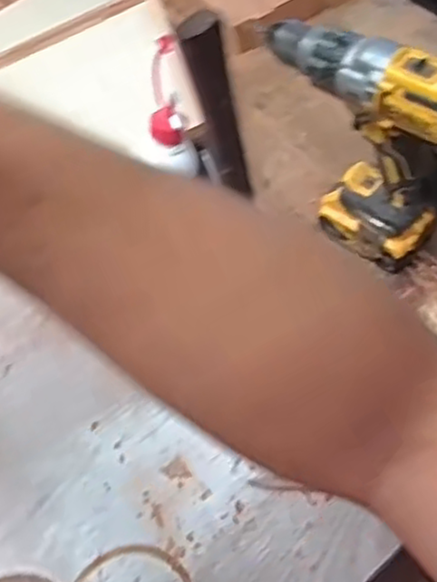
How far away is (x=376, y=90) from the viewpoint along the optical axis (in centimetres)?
56.0

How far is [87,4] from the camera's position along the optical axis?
0.889 m

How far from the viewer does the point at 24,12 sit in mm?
926

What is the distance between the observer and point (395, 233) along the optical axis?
27.17 inches

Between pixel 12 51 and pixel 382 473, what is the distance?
0.780 metres

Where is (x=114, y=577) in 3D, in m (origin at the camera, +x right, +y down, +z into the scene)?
(-0.083, 0.233, 0.617)

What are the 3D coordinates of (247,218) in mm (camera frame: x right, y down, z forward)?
(10, -26, 237)

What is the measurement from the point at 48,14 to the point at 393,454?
828mm

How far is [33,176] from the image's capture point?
0.193 m

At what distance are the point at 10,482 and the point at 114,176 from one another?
0.546 m

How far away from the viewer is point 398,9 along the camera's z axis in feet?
3.134

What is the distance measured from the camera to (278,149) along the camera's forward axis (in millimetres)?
848

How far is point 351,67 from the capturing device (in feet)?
1.880

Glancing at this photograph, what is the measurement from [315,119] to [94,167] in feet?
2.478

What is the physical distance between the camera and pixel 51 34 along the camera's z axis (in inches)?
34.03

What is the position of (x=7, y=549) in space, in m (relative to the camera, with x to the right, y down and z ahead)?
(-0.181, 0.221, 0.653)
